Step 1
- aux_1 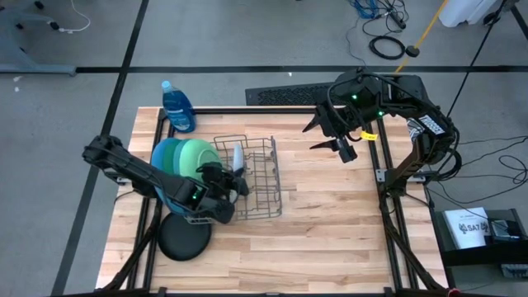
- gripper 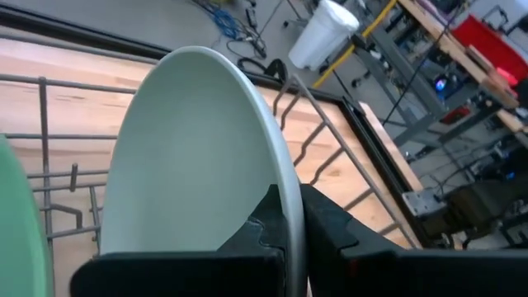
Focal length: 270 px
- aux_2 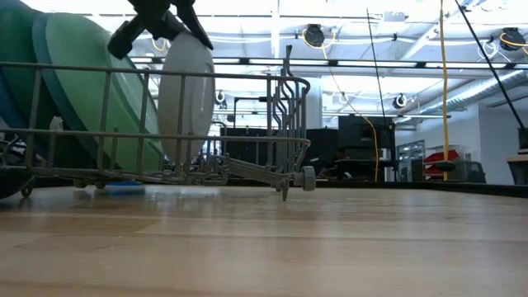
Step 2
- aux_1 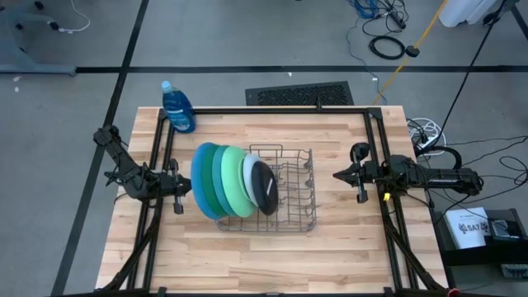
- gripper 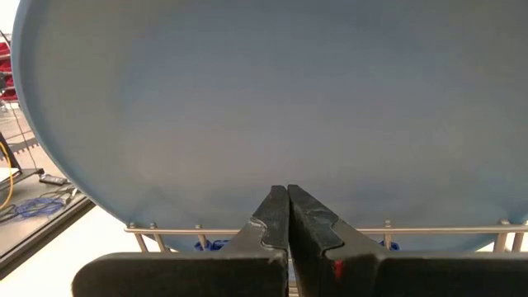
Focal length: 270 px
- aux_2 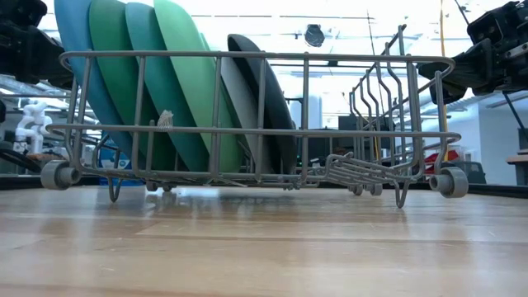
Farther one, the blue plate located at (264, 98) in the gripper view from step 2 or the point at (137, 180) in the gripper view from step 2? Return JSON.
{"answer": "point at (137, 180) in the gripper view from step 2"}

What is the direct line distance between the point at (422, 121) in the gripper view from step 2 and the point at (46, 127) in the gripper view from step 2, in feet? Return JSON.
{"answer_ft": 0.6}

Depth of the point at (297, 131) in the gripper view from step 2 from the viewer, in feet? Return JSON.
{"answer_ft": 0.4}

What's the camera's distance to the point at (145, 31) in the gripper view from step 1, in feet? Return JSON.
{"answer_ft": 5.7}

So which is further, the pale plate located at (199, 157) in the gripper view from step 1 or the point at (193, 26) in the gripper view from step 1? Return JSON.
{"answer": "point at (193, 26) in the gripper view from step 1"}

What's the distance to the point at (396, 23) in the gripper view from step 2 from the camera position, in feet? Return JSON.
{"answer_ft": 0.3}

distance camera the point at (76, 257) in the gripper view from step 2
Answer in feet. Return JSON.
{"answer_ft": 1.2}

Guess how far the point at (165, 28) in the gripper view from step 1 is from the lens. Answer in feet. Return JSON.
{"answer_ft": 6.2}

